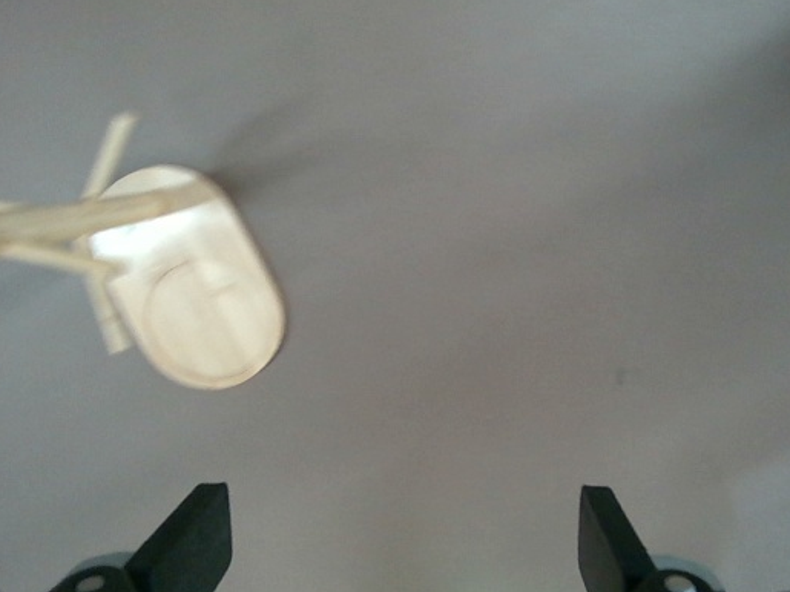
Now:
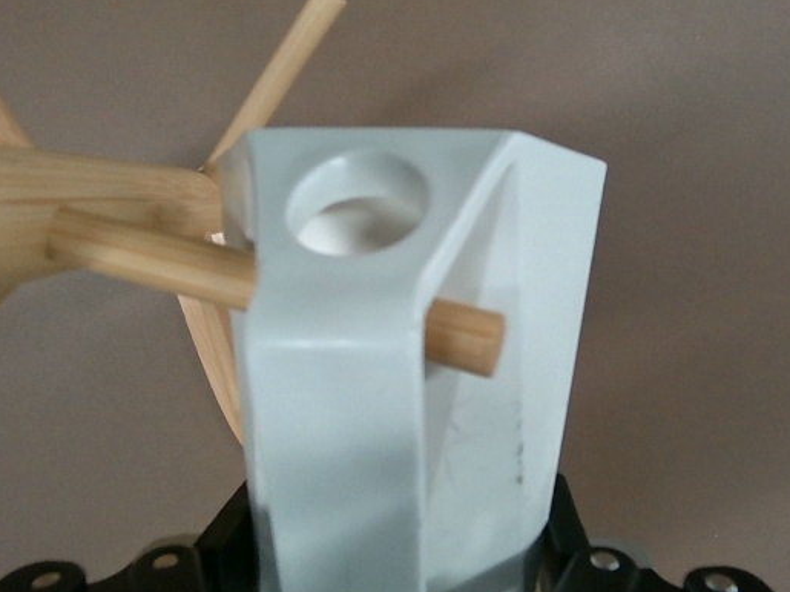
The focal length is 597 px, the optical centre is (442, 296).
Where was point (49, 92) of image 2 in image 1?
[13, 147]
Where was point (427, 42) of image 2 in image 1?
[247, 97]
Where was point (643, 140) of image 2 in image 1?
[403, 149]
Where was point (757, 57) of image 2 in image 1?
[478, 87]
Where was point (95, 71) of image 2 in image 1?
[39, 132]
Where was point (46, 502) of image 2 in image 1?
[38, 402]
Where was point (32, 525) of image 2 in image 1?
[32, 416]
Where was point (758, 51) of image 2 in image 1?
[479, 82]
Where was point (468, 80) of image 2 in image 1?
[277, 119]
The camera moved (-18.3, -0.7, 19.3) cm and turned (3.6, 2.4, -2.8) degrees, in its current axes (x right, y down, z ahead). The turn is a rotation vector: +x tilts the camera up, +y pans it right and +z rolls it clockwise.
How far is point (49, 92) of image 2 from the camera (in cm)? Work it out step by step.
Same point in image 1: (13, 147)
Lens distortion: small
Without the rotation = (13, 147) rotated by (-3.6, -2.4, 2.8) degrees = (-12, 161)
Disparity in y = 161 - 92 = 69 px
Pixels from centre = 161 - 296 = -135 px
Depth = (focal length * move down - pixels from centre * move ahead) / disparity = (597 * (-0.7) - (-135) * 19.3) / 69 = (-417.9 - (-2605.5)) / 69 = 2187.6 / 69 = 31.7 cm
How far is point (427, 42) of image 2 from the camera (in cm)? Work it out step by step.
Same point in image 1: (247, 97)
Lens distortion: small
Without the rotation = (247, 97) rotated by (-3.6, -2.4, 2.8) degrees = (232, 126)
Disparity in x = 232 - 427 = -195 px
Pixels from centre = 232 - 442 = -210 px
Depth = (focal length * move right - pixels from centre * move ahead) / disparity = (597 * (-18.3) - (-210) * 19.3) / (-195) = (-10925.1 - (-4053)) / (-195) = -6872.1 / (-195) = 35.2 cm
